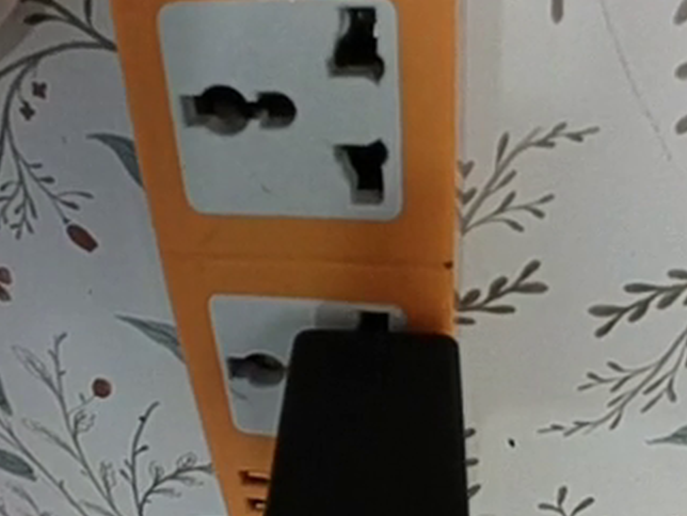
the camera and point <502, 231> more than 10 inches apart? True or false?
False.
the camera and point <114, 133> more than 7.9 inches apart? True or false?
False.
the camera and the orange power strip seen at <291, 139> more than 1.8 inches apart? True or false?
True.
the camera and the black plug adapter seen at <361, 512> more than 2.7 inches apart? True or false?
True.
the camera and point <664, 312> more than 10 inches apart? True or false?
False.
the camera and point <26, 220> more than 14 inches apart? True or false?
False.
